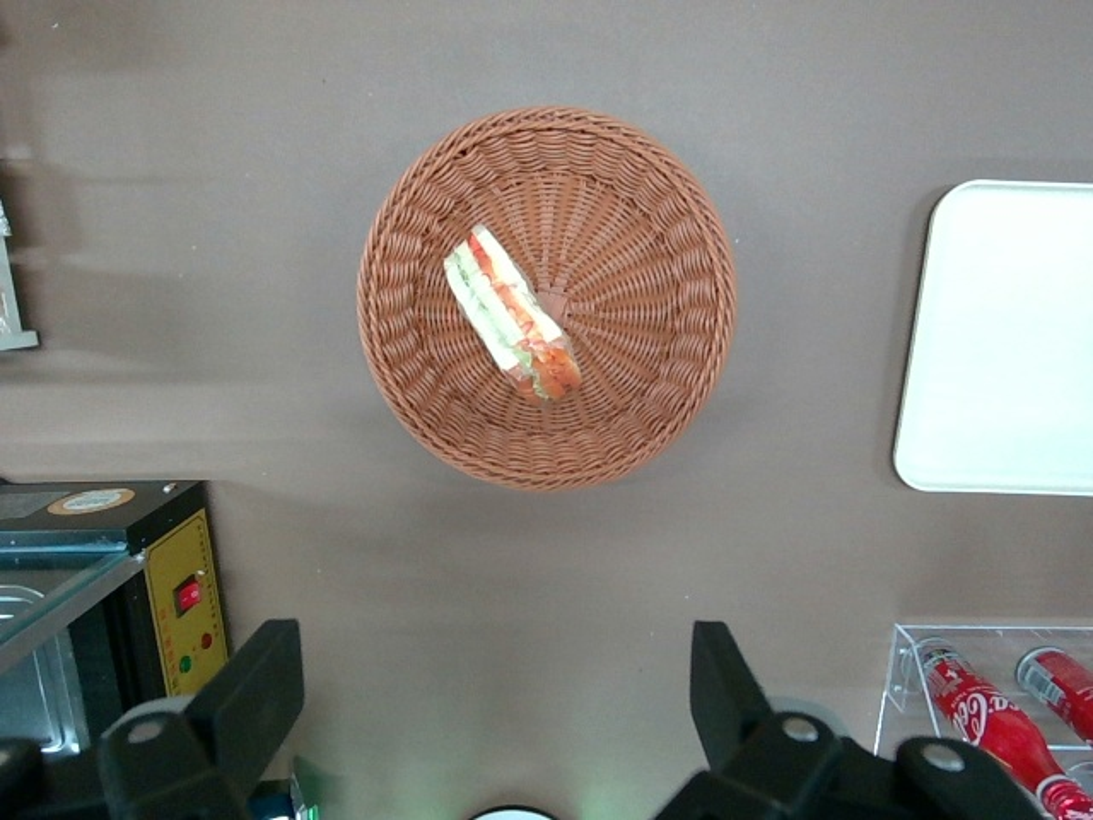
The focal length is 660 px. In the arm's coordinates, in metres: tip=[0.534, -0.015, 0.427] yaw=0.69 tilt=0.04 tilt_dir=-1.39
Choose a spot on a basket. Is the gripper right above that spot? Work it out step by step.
Basket: pixel (612, 231)
Going straight down, the gripper lands at: (541, 398)
Offset right in the picture: about 0.058 m
Offset up in the picture: about 0.125 m
Picture right, in the arm's axes = (cos(yaw), sin(yaw)) = (cos(0.69), sin(0.69)) = (0.771, 0.637)
Picture up, in the arm's axes = (-sin(yaw), cos(yaw)) = (-0.637, 0.771)
Move = offset right * picture right + offset up * picture up = 0.058 * (0.771, 0.637) + 0.125 * (-0.637, 0.771) = (-0.035, 0.133) m
New position = tip + move = (0.534, -0.015) + (-0.035, 0.133) = (0.499, 0.118) m
Length of the move = sqrt((-0.035)^2 + 0.133^2) = 0.138 m
Lined up (within 0.02 m)? 0.138 >= 0.02, so no
